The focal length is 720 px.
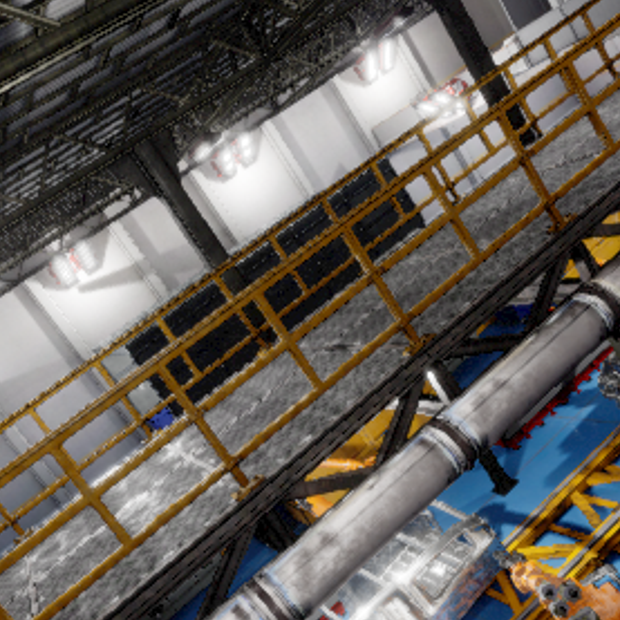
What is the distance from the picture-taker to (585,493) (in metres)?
10.3

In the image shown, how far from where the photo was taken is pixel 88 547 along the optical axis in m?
6.81

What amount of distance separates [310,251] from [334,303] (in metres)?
0.49

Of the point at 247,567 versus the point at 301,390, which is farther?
the point at 247,567

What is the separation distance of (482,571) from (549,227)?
3.79 meters

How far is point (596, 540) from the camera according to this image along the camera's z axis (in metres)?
8.92

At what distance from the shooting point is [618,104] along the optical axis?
1089 centimetres

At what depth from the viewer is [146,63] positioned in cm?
1409

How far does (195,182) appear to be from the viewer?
30129 millimetres

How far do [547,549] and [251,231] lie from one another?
23455 millimetres

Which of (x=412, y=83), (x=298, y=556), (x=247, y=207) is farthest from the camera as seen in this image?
(x=412, y=83)

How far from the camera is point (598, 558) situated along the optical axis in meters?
8.77

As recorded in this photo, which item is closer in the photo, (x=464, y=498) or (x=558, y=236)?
(x=558, y=236)

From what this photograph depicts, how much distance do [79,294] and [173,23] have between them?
1762 cm

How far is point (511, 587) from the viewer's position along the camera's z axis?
29.9ft

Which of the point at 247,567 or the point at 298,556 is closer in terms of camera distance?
the point at 298,556

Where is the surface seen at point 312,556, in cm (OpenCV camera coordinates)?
(0, 190, 536)

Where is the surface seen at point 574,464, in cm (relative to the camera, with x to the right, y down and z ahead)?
(402, 241, 1107)

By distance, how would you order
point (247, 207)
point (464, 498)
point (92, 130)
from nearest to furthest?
point (464, 498) → point (92, 130) → point (247, 207)

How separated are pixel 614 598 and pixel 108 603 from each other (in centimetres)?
385

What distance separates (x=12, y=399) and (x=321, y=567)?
2442cm

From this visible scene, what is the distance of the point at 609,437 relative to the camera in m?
10.7

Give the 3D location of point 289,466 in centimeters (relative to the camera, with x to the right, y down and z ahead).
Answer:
(-18, 132, 585)
